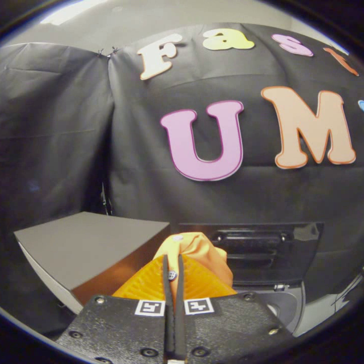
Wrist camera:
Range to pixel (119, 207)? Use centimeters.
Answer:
approx. 76.7 cm
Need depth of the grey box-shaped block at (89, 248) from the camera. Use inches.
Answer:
approx. 10.2 in
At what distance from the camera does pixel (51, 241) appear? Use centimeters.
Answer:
approx. 26.6 cm
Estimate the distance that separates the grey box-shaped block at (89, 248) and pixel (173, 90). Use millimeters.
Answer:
approx. 652 mm
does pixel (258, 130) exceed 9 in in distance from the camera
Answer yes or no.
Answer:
yes
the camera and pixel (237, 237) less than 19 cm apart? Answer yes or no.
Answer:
no
